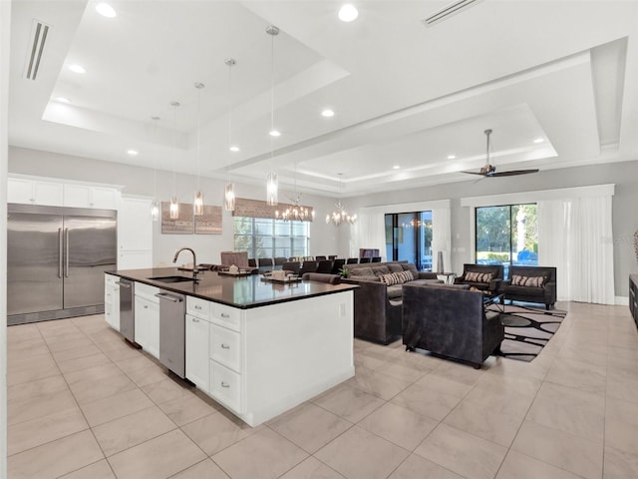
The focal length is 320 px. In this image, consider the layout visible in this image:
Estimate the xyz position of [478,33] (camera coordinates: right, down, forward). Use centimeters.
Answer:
(128, -165, 255)

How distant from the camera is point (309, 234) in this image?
11.0m

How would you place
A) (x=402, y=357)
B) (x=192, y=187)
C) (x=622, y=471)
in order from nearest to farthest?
1. (x=622, y=471)
2. (x=402, y=357)
3. (x=192, y=187)

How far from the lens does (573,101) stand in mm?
3736

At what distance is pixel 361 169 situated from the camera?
8.78 metres

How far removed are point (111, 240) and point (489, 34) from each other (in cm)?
665

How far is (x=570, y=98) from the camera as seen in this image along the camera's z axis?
12.0 ft

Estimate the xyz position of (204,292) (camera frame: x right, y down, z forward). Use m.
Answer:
(-1.00, 0.47, 2.79)

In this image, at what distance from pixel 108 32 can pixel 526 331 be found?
251 inches

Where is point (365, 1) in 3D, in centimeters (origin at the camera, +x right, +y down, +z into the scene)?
(33, -171, 228)

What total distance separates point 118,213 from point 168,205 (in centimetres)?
124

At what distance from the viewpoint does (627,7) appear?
2271 mm

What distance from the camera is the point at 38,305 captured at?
532 centimetres

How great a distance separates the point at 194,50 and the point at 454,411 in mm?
4173

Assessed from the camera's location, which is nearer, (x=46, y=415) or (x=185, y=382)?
(x=46, y=415)

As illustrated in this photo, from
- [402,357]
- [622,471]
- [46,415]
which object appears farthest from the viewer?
[402,357]

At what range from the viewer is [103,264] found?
19.7 feet

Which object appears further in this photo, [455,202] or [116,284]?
[455,202]

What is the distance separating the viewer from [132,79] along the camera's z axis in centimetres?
389

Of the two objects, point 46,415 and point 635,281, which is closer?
point 46,415

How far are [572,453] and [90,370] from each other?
4.27 m

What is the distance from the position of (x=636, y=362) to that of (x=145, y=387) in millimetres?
5189

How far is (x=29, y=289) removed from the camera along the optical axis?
527 cm
